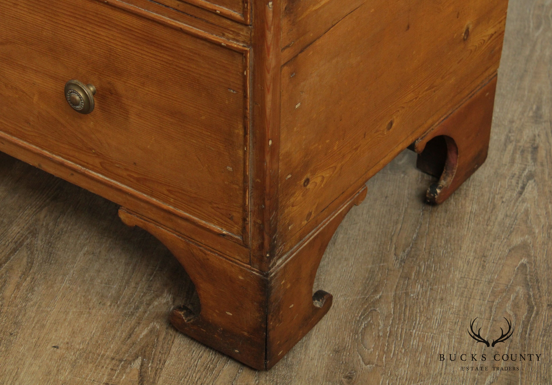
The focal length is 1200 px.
The camera's distance to the brass drawer knob at column 80, row 96 comes out to 1.2m.
